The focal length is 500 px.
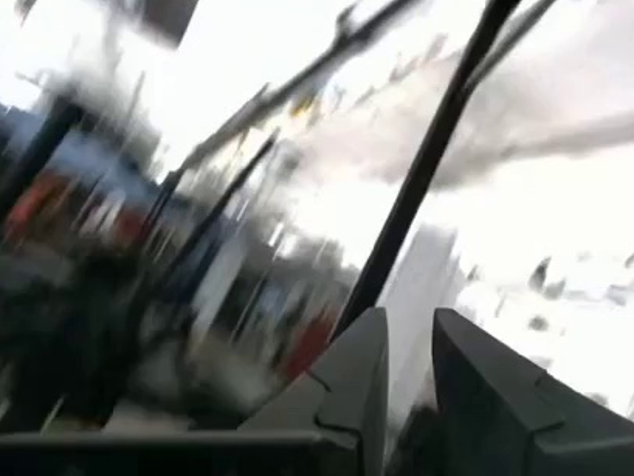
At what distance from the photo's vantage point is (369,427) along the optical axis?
0.209 ft

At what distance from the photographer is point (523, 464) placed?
58mm

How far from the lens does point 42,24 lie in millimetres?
2545

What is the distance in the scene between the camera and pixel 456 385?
8.3 centimetres

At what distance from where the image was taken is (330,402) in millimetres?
65

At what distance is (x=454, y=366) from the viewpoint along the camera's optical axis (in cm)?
8.4

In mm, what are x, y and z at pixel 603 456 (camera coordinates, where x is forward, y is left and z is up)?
(42, -25, -19)

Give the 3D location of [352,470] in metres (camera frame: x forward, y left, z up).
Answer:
(0.049, -0.004, -0.023)

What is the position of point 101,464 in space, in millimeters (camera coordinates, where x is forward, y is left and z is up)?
(37, 15, -16)

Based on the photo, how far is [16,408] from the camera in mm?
818

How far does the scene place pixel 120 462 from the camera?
37 millimetres

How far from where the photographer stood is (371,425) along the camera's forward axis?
6.5cm
